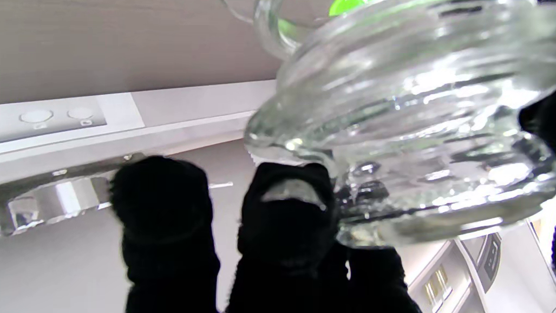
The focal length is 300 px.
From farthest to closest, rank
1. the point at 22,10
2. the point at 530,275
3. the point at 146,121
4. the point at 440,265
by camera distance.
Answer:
the point at 530,275
the point at 440,265
the point at 146,121
the point at 22,10

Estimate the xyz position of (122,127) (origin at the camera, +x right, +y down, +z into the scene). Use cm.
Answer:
(-20.4, -3.8, 40.8)

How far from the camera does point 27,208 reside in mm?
328

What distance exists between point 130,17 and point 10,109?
0.197 meters

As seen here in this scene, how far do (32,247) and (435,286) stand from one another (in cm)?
66.4

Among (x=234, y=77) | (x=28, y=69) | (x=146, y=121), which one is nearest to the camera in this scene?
(x=28, y=69)

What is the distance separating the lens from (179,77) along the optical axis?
0.439m

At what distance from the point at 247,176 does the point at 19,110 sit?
283 mm

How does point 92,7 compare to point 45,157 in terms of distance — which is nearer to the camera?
point 92,7

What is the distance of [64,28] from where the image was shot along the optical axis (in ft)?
0.892

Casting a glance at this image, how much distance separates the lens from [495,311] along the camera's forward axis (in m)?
0.692

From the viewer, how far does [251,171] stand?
0.466m

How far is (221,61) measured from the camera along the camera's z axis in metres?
0.433

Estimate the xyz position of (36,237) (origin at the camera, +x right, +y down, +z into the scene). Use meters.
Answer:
(-0.247, 0.083, 0.321)

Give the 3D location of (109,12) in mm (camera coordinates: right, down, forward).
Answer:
(-146, -125, 269)

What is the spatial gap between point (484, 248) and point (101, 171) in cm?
89.6

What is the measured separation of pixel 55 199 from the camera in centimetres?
34.2

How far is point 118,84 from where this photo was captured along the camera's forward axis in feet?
1.312

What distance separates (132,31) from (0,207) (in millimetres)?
223

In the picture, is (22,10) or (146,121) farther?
(146,121)

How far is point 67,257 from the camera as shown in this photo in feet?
1.064

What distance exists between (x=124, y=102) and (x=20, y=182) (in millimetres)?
150

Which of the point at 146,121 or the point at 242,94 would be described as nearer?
the point at 146,121
